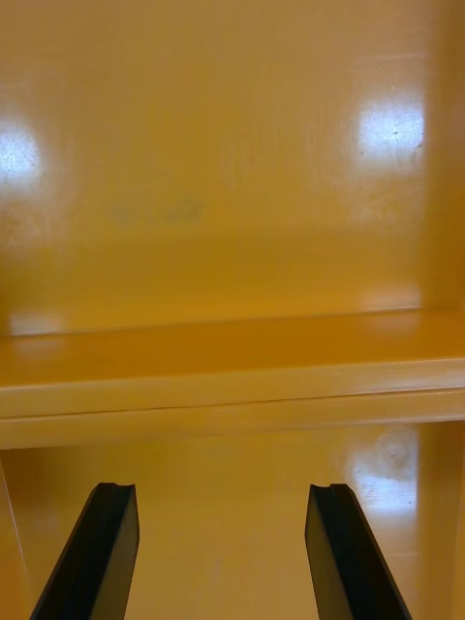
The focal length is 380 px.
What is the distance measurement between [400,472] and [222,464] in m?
0.118

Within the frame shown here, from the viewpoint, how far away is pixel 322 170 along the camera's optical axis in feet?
0.675

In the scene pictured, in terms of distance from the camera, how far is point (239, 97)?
0.197 m

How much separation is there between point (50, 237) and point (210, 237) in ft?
0.293

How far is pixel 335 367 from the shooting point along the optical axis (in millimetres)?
165

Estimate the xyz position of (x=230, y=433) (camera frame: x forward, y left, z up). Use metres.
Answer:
(0.171, -0.003, -0.056)

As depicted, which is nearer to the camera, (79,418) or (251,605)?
(79,418)

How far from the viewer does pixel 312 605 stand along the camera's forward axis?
275 mm

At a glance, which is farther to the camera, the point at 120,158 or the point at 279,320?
the point at 279,320

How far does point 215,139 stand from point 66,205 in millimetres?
89

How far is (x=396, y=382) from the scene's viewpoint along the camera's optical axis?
167 millimetres

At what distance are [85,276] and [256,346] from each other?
106 millimetres

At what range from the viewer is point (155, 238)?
0.700 ft

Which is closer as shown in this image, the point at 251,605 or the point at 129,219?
the point at 129,219

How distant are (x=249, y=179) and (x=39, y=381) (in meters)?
0.145

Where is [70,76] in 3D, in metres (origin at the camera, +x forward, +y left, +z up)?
(0.194, 0.079, 0.120)

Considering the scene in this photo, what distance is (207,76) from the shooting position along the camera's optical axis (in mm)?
194

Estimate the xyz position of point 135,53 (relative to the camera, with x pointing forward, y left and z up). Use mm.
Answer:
(191, 45, 130)

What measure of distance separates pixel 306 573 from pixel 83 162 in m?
0.305

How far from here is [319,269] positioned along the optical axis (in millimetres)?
218

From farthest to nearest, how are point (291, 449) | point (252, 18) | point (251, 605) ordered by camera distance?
point (251, 605) > point (291, 449) > point (252, 18)

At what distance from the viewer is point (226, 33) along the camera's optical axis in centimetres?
19.0

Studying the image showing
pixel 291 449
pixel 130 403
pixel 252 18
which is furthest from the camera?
pixel 291 449
